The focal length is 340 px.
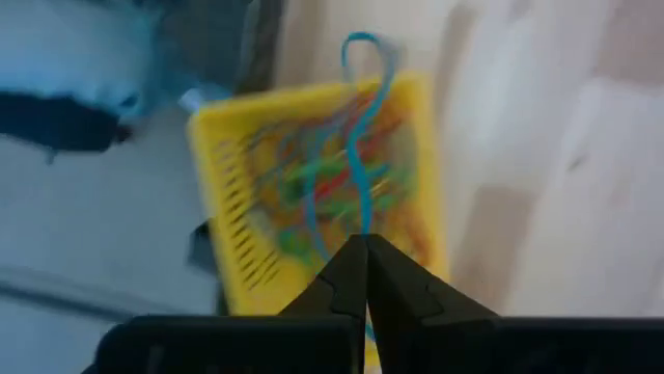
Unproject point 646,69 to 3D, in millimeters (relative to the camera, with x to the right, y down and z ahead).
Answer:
(183, -70, 195)

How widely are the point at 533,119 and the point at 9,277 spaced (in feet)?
4.397

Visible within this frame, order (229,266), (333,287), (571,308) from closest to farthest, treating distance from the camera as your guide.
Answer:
(333,287) → (229,266) → (571,308)

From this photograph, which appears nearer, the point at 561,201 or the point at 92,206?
the point at 561,201

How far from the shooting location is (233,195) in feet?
0.642

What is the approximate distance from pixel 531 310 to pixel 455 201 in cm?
9.7

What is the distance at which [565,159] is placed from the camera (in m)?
0.209

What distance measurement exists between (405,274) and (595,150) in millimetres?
201

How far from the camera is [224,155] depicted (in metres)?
0.188

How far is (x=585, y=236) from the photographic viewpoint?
0.219 m

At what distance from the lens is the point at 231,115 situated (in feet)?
0.562

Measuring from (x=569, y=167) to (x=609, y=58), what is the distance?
0.066 metres

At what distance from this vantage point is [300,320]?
35 millimetres

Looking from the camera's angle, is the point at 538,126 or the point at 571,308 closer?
the point at 538,126

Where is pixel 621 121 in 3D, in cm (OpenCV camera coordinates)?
(17.5, -4.2, 20.2)

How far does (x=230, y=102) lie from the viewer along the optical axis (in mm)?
163

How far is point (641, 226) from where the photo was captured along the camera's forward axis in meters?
0.215

